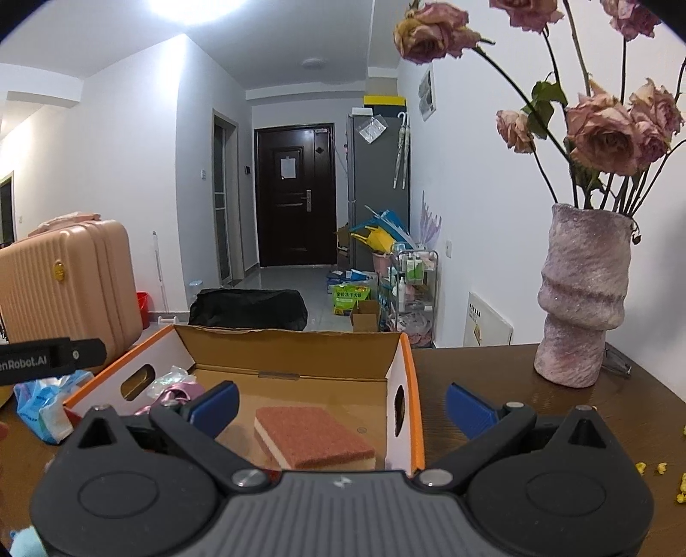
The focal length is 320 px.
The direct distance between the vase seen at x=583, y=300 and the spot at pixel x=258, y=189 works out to 15 feet.
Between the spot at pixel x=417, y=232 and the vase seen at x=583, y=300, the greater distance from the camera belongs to the spot at pixel x=417, y=232.
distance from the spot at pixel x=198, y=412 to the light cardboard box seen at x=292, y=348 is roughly 1 foot
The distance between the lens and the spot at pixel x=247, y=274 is 14 feet.
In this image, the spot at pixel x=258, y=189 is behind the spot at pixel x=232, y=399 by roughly 14 feet.
